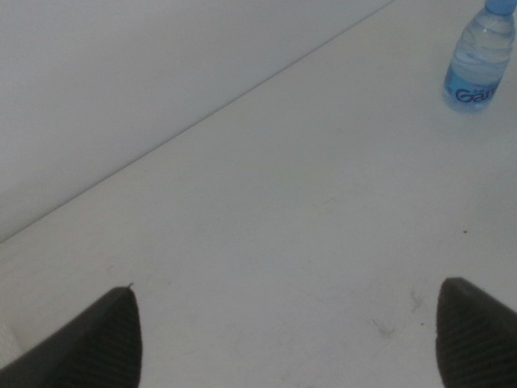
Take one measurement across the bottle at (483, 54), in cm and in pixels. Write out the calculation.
True size ~ 6.2 cm
Opposite edges: (456, 44), (507, 63)
Apparent size = sqrt((507 - 456)**2 + (63 - 44)**2) = 54 px
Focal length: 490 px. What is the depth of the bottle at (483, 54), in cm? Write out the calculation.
Distance = focal length * true size / apparent size = 490 * 6.2 / 54 = 56.3 cm
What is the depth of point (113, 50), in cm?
52.2
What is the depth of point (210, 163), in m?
0.653
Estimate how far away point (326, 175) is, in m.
0.626
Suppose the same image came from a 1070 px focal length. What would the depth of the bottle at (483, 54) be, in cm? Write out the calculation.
Distance = focal length * true size / apparent size = 1070 * 6.2 / 54 = 122.9 cm
